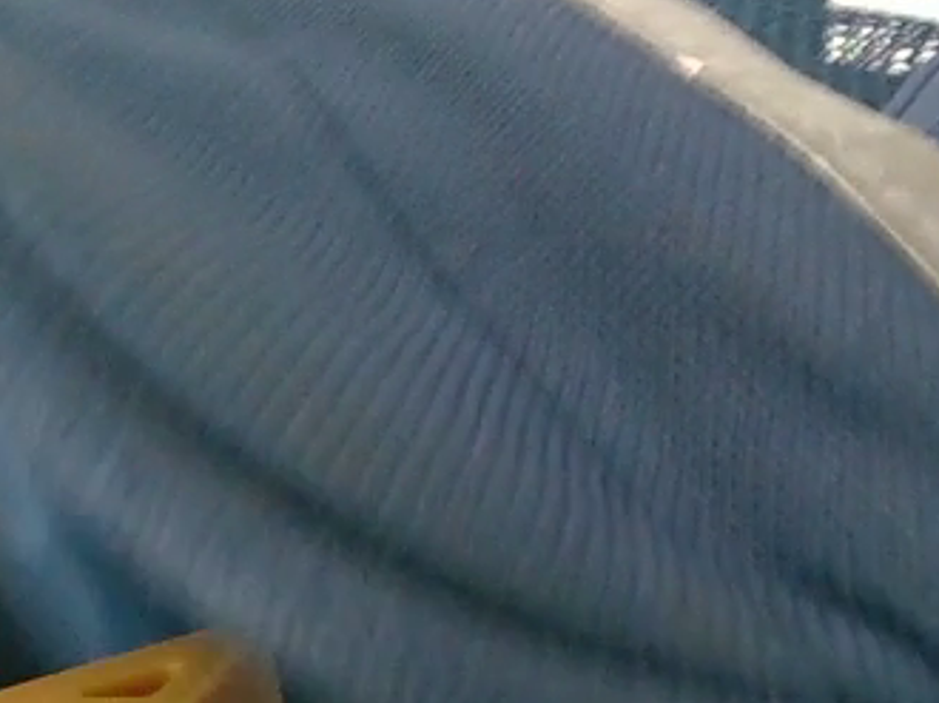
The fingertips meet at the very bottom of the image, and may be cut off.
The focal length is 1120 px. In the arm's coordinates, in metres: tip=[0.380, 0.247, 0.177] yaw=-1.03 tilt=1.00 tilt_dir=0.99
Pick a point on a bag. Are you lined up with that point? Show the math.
Bag: pixel (414, 379)
Where the gripper would land if lowered vertically: (607, 684)
Gap right in the image ≈ 0.011 m (as if seen from straight overhead; perspective puts the point's pixel left of the landing spot)
Gap up in the image ≈ 0.016 m
Image right, in the arm's axes = (cos(yaw), sin(yaw)) = (cos(-1.03), sin(-1.03)) = (0.515, -0.857)
Image up, in the arm's axes = (-sin(yaw), cos(yaw)) = (0.857, 0.515)
Move = gap right * image right + gap up * image up = 0.011 * (0.515, -0.857) + 0.016 * (0.857, 0.515) = (0.019, -0.001) m
Goal = tip + move = (0.380, 0.247) + (0.019, -0.001) = (0.399, 0.246) m
Length of the move = sqrt(0.019^2 + (-0.001)^2) = 0.019 m
Lined up (within 0.02 m)? 0.019 < 0.02, so yes
